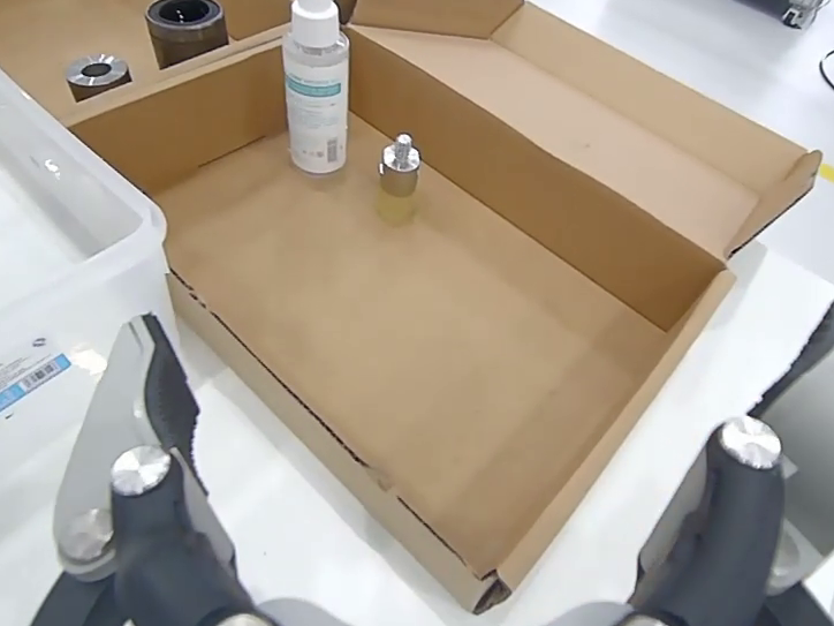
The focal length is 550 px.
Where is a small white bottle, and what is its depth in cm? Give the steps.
Pixel: (317, 54)
Endpoints: (285, 65), (348, 65)
Size in the image = 348 - 285 = 63 px
True size ~ 3.8 cm
Distance = focal length * true size / size in the image = 550 * 3.8 / 63 = 33.2 cm
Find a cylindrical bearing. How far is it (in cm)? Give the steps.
Pixel: (189, 24)
Endpoints: (150, 37), (223, 13)
Size in the image = sqrt((223 - 150)**2 + (37 - 13)**2) = 77 px
True size ~ 5.1 cm
Distance = focal length * true size / size in the image = 550 * 5.1 / 77 = 36.4 cm
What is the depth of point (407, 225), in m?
0.378
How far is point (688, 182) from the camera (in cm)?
40.6
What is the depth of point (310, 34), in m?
0.316
